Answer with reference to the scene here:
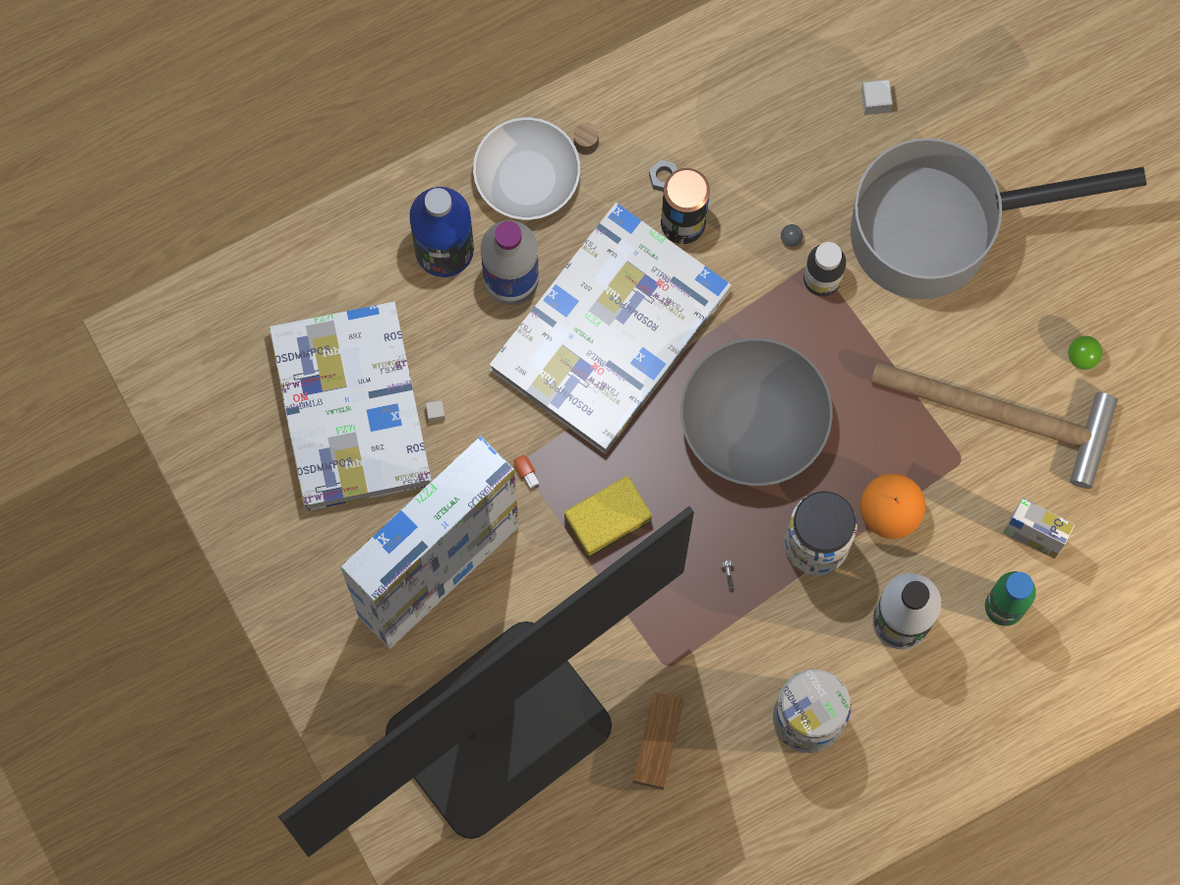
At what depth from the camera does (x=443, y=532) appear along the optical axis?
3445 millimetres

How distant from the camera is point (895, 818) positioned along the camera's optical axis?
367.7cm

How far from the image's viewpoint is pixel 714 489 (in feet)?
12.35

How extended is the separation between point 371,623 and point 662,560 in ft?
1.37

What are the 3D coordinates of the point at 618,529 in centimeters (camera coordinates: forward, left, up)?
(372.1, -3.2, -10.0)

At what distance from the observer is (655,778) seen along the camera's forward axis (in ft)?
12.02

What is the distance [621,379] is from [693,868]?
1.869 ft

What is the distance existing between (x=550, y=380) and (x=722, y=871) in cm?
59.9

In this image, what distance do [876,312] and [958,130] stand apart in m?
0.25

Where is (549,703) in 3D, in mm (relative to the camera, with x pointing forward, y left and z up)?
(3696, 46, -297)

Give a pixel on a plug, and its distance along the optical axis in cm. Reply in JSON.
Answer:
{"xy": [526, 470], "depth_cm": 375.5}

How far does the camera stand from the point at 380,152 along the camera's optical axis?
4722 mm

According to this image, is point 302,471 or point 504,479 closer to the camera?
point 504,479

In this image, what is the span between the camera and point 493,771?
367.7cm

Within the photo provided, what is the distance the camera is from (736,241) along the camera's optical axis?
3.83m

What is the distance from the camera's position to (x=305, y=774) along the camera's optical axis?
4511 mm

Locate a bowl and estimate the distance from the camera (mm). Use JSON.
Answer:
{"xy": [526, 168], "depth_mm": 3849}

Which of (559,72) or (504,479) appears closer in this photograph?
(504,479)
